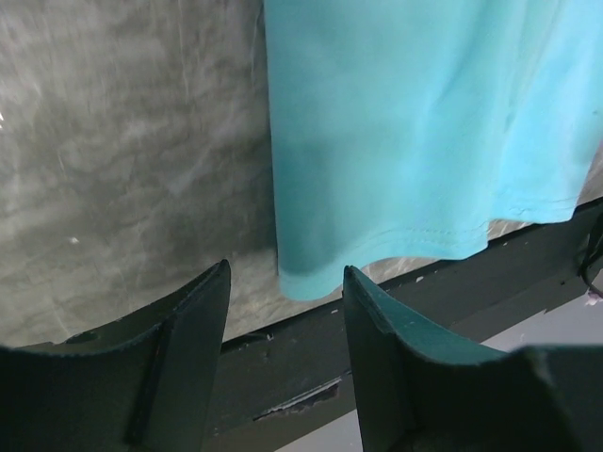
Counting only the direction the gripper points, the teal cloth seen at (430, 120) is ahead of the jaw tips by 6.1 cm.
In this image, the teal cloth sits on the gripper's right.
